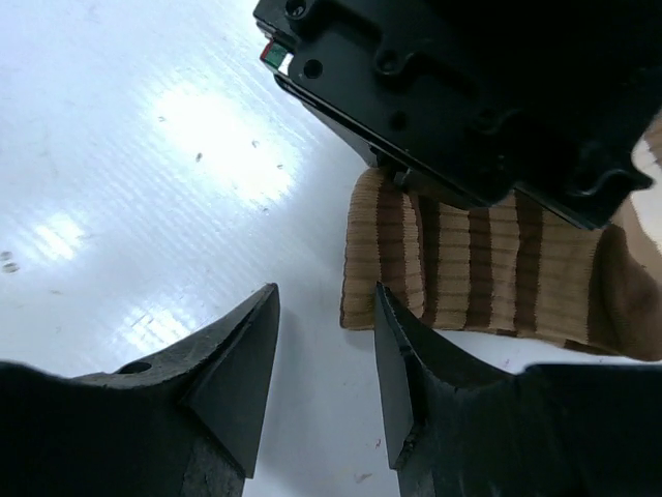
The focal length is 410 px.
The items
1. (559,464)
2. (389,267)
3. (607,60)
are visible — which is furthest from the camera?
(389,267)

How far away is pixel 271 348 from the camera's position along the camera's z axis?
13.6 centimetres

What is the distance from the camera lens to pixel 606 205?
0.249 feet

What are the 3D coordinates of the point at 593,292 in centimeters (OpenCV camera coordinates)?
(10.8, 2.0, 17.1)

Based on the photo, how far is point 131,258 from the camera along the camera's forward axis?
0.16m

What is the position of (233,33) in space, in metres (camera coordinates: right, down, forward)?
(-0.047, -0.094, 0.179)

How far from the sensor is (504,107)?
0.07 meters

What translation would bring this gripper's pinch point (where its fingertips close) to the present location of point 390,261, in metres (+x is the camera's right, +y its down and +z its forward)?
(0.025, -0.013, 0.010)

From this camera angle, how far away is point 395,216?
16.0cm

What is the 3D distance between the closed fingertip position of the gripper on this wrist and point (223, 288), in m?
0.05

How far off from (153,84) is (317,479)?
0.18 metres

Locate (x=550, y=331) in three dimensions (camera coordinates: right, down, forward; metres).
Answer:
(0.091, 0.037, 0.173)

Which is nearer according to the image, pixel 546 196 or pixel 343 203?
pixel 546 196

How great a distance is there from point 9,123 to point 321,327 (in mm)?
152

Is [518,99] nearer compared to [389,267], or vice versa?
[518,99]

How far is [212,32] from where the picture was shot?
0.18m

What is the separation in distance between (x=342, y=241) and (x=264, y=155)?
0.164 ft

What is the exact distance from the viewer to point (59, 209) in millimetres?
163

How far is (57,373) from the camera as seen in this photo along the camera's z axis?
0.513ft

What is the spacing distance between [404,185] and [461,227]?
39 millimetres

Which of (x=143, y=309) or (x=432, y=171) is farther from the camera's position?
(x=143, y=309)

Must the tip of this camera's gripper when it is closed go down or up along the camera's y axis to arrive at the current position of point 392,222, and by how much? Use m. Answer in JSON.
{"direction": "up", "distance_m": 0.028}

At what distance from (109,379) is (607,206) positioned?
94mm

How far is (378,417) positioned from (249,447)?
0.08 metres

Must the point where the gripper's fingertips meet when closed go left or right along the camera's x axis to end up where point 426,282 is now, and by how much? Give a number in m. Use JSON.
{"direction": "right", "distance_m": 0.042}

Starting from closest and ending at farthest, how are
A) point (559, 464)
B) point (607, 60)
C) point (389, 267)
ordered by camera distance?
point (559, 464)
point (607, 60)
point (389, 267)

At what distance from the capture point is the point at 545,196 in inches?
3.11
